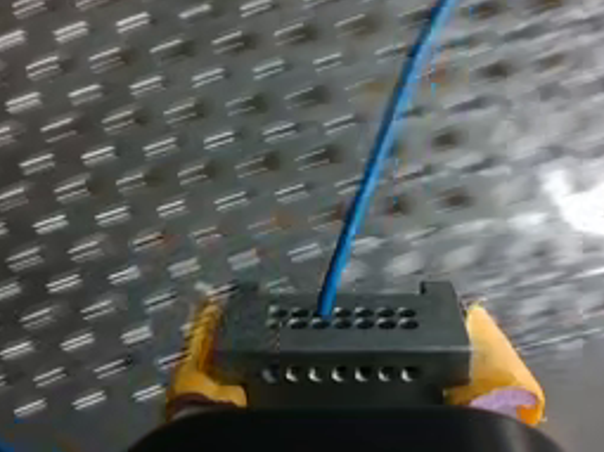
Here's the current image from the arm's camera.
measured depth of the spot at pixel [190, 145] ... 23.2 cm.
depth reading for the spot at pixel [48, 181] ... 23.4 cm.
the spot at pixel [602, 384] to the perforated table @ [3, 110] straight line ... 21.4 cm.
the perforated table @ [3, 110] distance from viewpoint ... 23.3 cm.
Euclidean distance the spot at pixel [493, 197] to the spot at pixel [48, 181] ... 14.4 cm.
